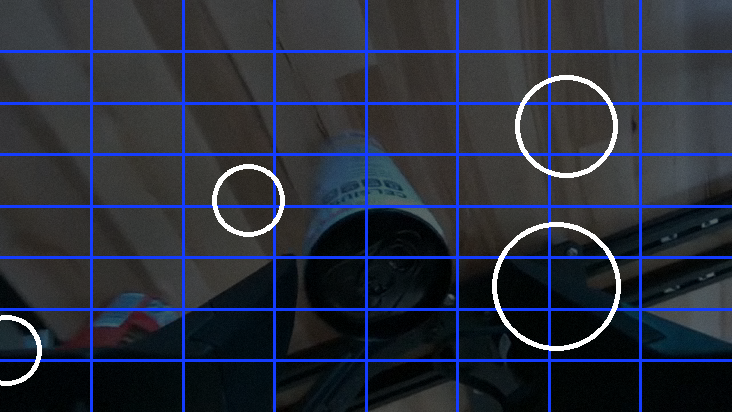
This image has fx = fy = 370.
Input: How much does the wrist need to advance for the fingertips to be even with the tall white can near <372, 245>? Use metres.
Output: 0.024 m more.
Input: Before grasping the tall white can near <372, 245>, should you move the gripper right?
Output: no
